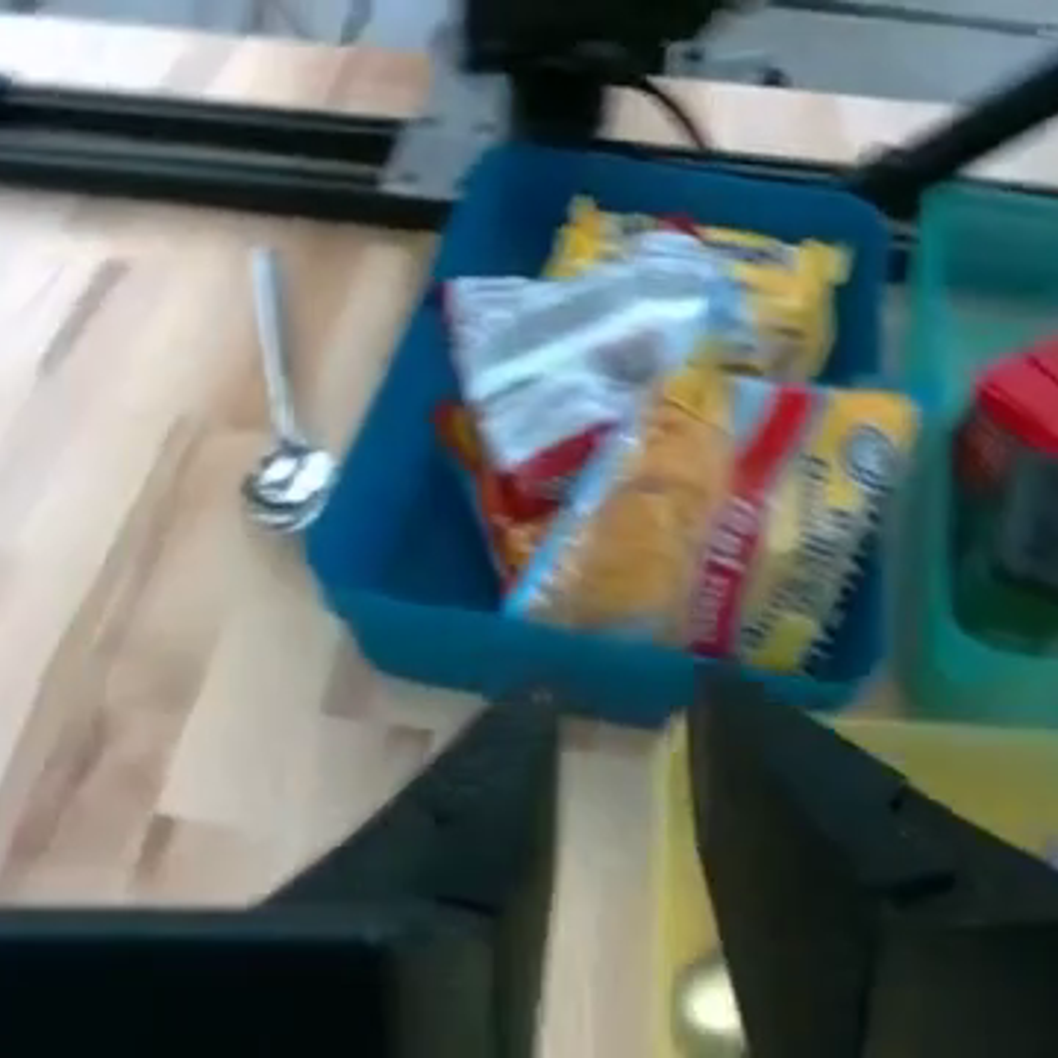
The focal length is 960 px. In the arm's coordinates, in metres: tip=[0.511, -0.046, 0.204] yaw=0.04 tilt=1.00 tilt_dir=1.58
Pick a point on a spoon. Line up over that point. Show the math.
Spoon: at (289, 483)
Where the gripper would land: (547, 1041)
Error right in the picture ≈ -0.106 m
Error up in the picture ≈ 0.206 m
Picture right, in the arm's axes = (cos(yaw), sin(yaw)) = (cos(0.04), sin(0.04)) = (0.999, 0.040)
Picture up, in the arm's axes = (-sin(yaw), cos(yaw)) = (-0.040, 0.999)
Move = error right × picture right + error up × picture up = -0.106 × (0.999, 0.040) + 0.206 × (-0.040, 0.999) = (-0.114, 0.202) m
New position = tip + move = (0.511, -0.046) + (-0.114, 0.202) = (0.397, 0.156) m
Distance to move = √((-0.114)² + 0.202²) = 0.232 m
Lined up before the move (within 0.02 m)? 0.232 ≥ 0.02, so no
